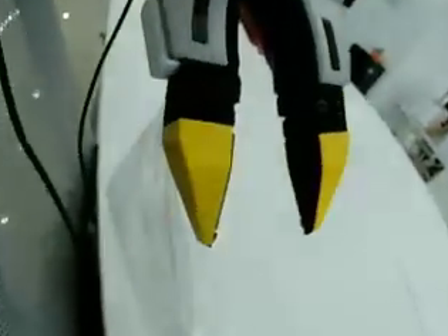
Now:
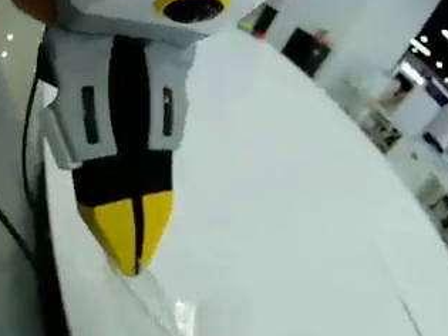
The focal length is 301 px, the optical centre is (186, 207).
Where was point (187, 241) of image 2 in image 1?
[230, 240]
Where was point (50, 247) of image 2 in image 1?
[94, 226]
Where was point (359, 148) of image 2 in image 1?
[401, 171]
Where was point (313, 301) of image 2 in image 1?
[342, 319]
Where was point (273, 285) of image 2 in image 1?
[307, 297]
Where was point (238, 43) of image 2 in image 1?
hidden
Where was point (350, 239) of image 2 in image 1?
[384, 263]
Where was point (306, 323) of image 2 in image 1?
out of view
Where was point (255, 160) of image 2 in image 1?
hidden
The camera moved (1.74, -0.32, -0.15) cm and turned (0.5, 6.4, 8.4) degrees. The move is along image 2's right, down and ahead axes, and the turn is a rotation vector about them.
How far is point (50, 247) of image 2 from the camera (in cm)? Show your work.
In image 1: (94, 226)
Lens distortion: too large to triangulate
Depth ≈ 28.5 cm
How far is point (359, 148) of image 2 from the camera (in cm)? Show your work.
In image 1: (401, 171)
Lens distortion: too large to triangulate
Depth ≈ 93.9 cm
